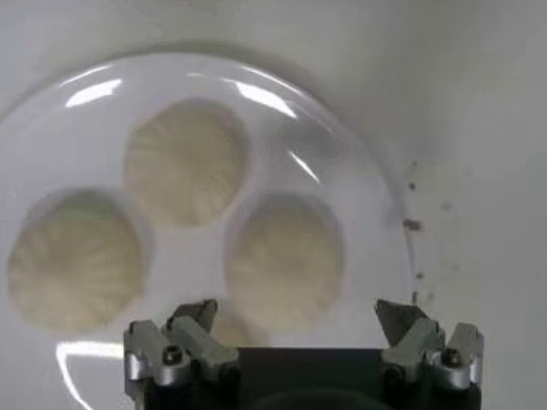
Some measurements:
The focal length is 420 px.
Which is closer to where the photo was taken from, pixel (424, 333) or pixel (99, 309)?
pixel (424, 333)

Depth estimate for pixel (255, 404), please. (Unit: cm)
13.2

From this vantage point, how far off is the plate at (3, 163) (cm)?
27.0

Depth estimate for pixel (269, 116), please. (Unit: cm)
28.4

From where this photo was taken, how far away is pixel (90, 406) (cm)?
27.3

